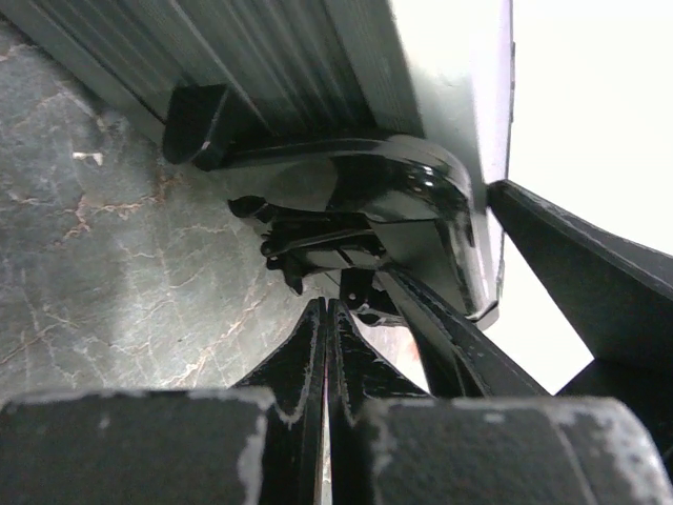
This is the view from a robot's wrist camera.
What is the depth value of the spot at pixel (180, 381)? The depth is 16 cm.
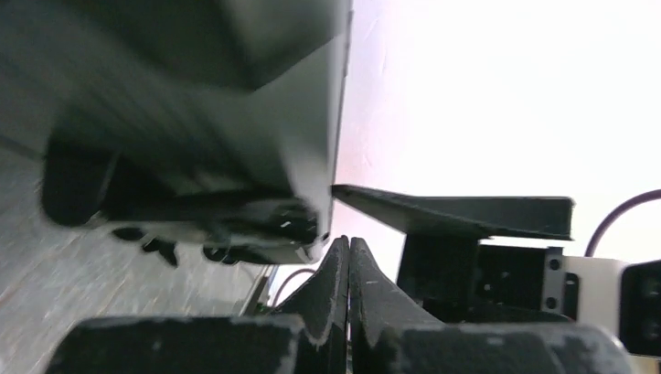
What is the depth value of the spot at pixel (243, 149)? The depth is 9 cm.
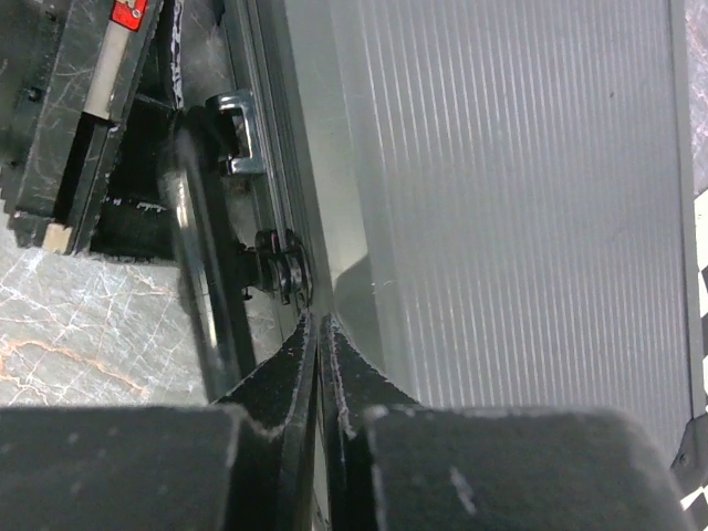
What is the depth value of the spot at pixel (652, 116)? The depth is 23 cm.
